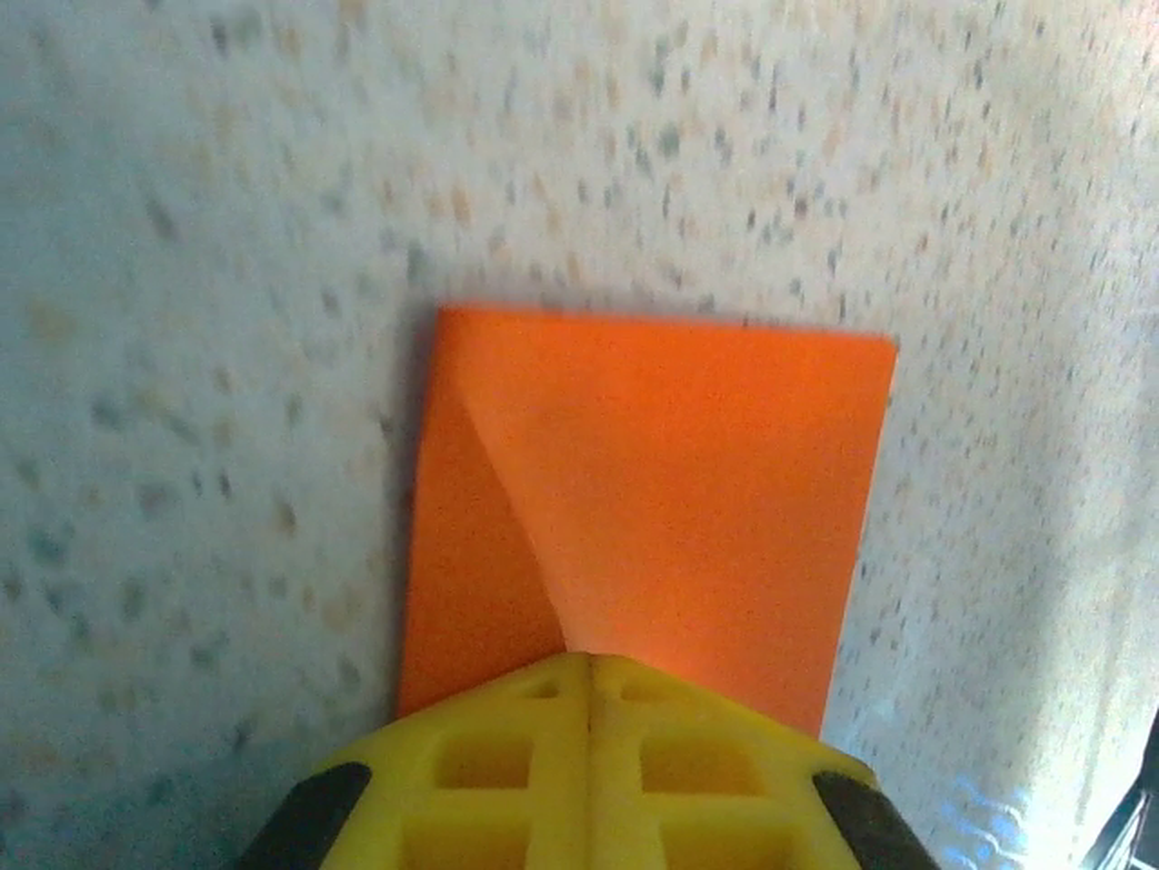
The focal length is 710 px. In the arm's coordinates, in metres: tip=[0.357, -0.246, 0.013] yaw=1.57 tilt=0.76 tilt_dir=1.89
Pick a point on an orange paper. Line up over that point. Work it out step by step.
Orange paper: pixel (645, 488)
Spot straight below the gripper: (578, 686)
Offset right in the image ≈ 0.011 m
Offset up in the image ≈ 0.026 m
Image right, in the arm's axes = (cos(yaw), sin(yaw)) = (cos(1.57), sin(1.57)) = (0.001, 1.000)
Image up, in the arm's axes = (-sin(yaw), cos(yaw)) = (-1.000, 0.001)
Move = offset right · image right + offset up · image up = 0.011 · (0.001, 1.000) + 0.026 · (-1.000, 0.001) = (-0.026, 0.011) m
Target = tip + move = (0.357, -0.246) + (-0.026, 0.011) = (0.331, -0.235) m
Length of the move = √((-0.026)² + 0.011²) = 0.028 m
Lined up already (within 0.02 m)? 0.028 ≥ 0.02, so no
